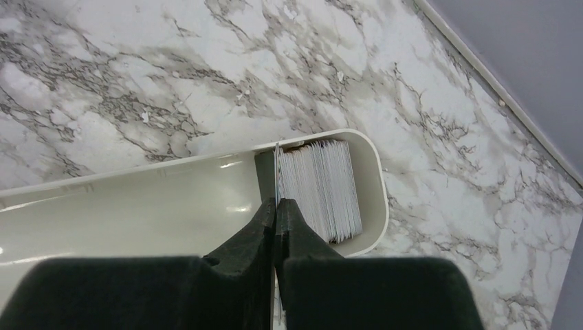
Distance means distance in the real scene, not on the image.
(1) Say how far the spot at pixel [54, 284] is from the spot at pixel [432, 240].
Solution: The 3D distance between the spot at pixel [54, 284] and the spot at pixel [432, 240] comes to 409 mm.
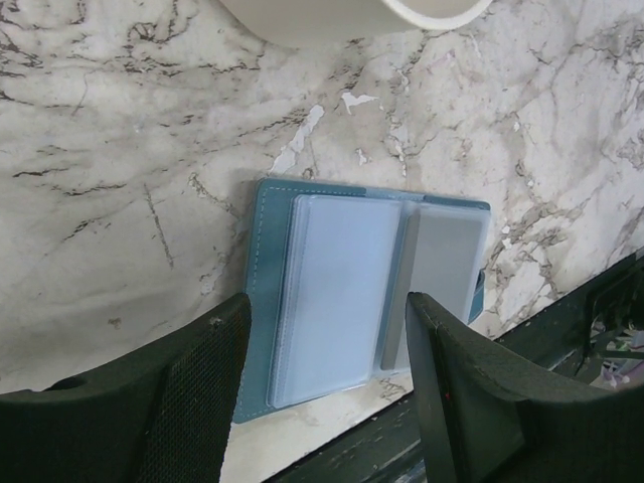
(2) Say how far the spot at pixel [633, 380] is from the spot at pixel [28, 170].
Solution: The 3D distance between the spot at pixel [633, 380] and the spot at pixel [28, 170] comes to 630 mm.
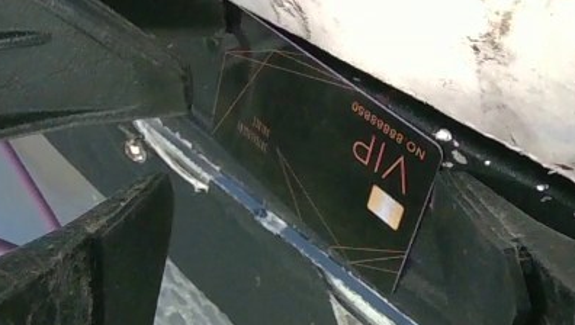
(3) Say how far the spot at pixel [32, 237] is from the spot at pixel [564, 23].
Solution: The 3D distance between the spot at pixel [32, 237] and the spot at pixel [564, 23] comes to 407 mm.
